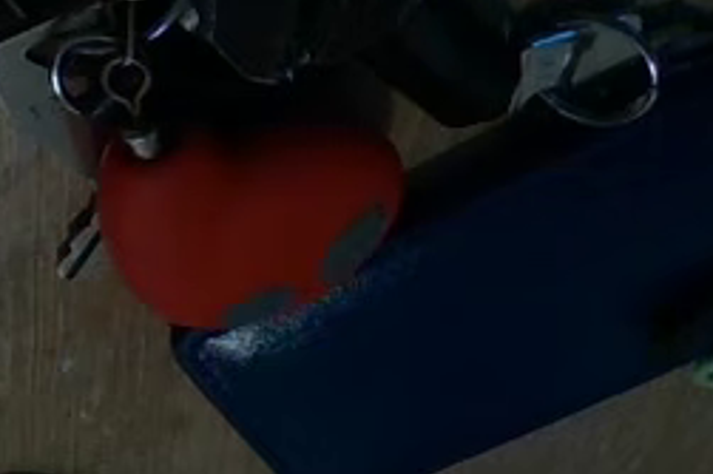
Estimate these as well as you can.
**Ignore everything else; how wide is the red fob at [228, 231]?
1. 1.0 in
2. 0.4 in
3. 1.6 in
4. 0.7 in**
3.

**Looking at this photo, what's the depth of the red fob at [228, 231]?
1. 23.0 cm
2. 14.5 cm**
2.

